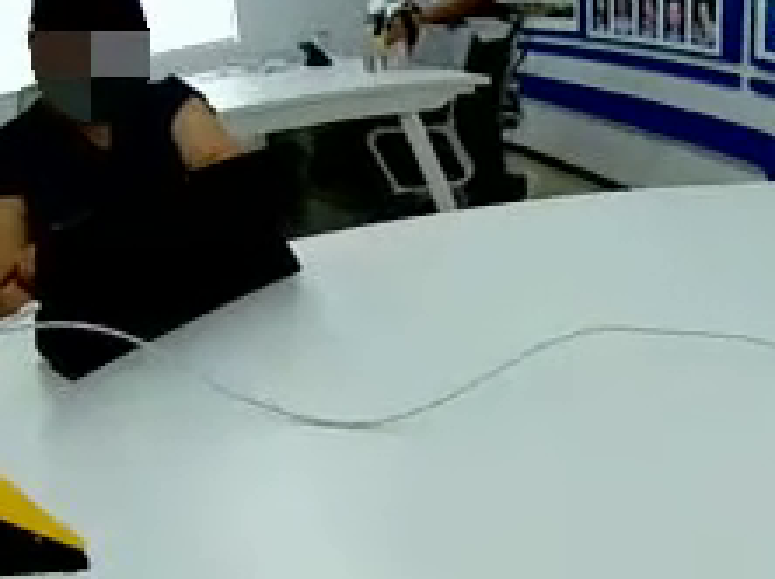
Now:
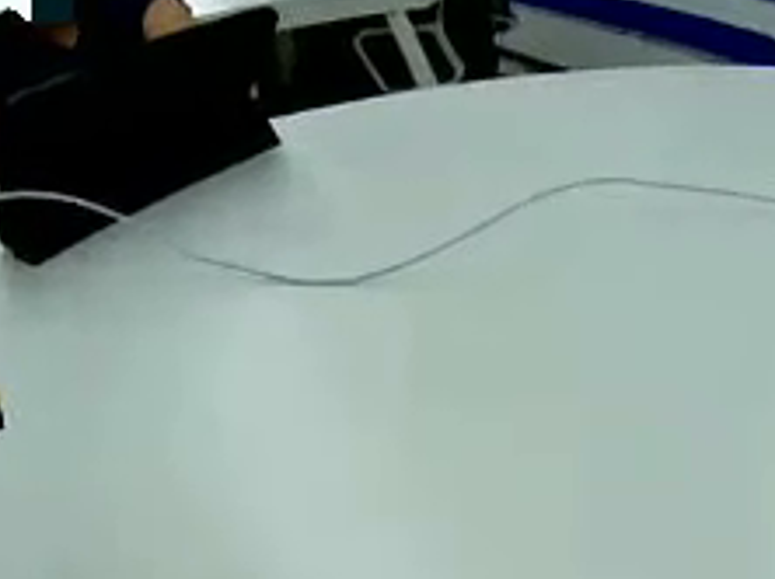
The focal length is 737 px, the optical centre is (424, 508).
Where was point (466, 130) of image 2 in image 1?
[474, 266]
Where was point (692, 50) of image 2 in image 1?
[695, 148]
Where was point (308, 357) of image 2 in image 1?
[329, 498]
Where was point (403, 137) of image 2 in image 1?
[417, 271]
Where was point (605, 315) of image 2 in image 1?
[592, 464]
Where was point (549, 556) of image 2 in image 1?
out of view
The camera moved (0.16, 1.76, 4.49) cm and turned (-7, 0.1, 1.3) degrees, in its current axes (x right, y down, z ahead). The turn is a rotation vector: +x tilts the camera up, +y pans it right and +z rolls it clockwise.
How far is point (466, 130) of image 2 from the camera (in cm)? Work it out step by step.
Match in image 1: (474, 266)
Lens distortion: too large to triangulate
Estimated depth ≈ 52.2 cm
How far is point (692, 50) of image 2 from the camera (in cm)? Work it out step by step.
Match in image 1: (695, 148)
Lens distortion: too large to triangulate
Estimated depth ≈ 246.7 cm
